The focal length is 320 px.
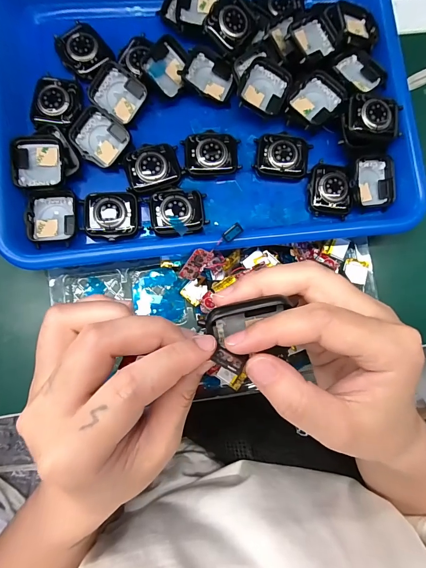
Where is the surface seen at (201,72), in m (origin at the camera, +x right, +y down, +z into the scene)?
(-0.010, -0.177, 0.269)

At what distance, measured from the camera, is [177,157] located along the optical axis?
26.2 cm

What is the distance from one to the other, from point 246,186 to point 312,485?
0.828 feet

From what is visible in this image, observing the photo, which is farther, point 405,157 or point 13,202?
point 405,157

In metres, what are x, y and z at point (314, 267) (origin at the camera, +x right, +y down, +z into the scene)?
(0.050, -0.008, 0.156)

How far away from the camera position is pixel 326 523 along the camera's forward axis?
0.217 m

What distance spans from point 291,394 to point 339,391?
3.6cm

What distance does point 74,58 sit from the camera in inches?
10.19

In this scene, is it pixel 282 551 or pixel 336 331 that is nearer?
pixel 336 331

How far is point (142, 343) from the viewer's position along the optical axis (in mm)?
138

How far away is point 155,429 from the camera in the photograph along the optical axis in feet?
0.489

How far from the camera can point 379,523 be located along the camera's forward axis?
0.772 ft

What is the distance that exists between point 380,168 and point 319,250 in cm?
8.6

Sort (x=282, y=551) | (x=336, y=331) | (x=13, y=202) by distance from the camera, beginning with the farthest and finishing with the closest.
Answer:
(x=13, y=202) > (x=282, y=551) > (x=336, y=331)

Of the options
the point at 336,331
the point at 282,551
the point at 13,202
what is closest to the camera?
the point at 336,331

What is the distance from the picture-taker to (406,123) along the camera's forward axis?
0.857 feet

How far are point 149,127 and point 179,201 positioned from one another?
0.070 m

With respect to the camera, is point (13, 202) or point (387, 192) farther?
point (387, 192)

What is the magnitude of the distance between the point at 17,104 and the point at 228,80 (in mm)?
174

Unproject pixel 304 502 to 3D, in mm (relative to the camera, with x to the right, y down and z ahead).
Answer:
(67, 160, 237)

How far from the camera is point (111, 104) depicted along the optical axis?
266 mm

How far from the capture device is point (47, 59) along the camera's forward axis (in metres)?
0.281

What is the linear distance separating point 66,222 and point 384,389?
0.239m
